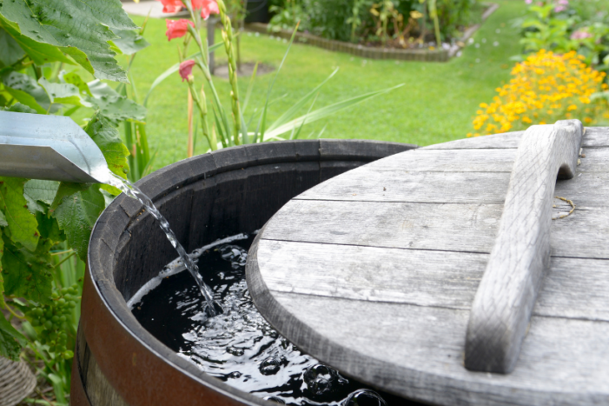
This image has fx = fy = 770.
closer to camera: point x=511, y=256 or point x=296, y=159?
Answer: point x=511, y=256
Say the depth of the wooden lid handle @ x=520, y=248.
Answer: 878 millimetres
Would point x=400, y=290 be farther from the viewpoint than point x=182, y=321? True or false?
Answer: false
